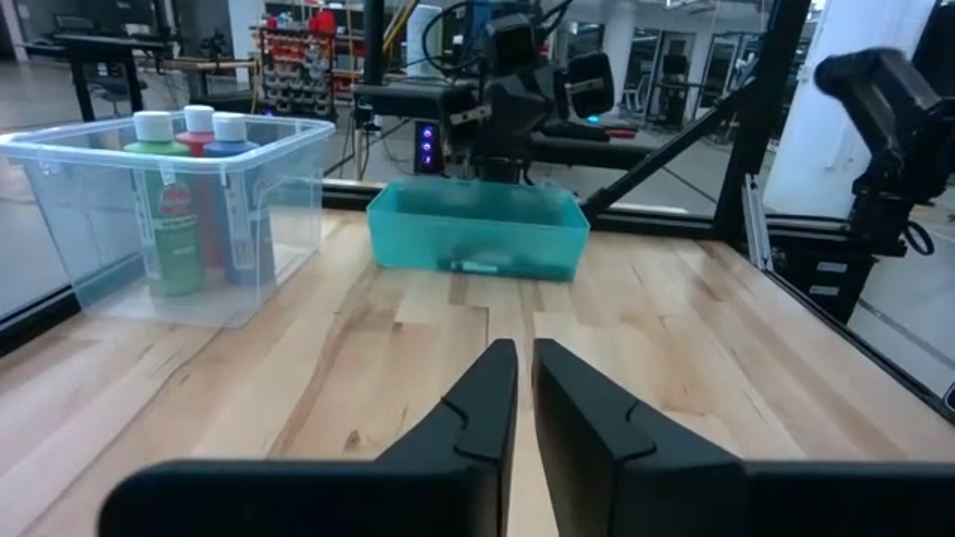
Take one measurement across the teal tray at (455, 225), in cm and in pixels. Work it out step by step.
Physical size ≈ 24.4 cm
Edge pixels: (369, 219), (586, 236)
Size in the image = √((586 - 369)² + (236 - 219)²) = 218 px
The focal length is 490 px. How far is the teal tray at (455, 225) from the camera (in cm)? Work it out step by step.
Distance = focal length × physical size / size in the image = 490 × 24.4 / 218 = 54.8 cm
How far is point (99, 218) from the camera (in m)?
0.366
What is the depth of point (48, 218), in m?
0.367
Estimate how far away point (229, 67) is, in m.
4.124
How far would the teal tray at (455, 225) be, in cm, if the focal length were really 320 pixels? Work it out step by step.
Distance = focal length × physical size / size in the image = 320 × 24.4 / 218 = 35.8 cm
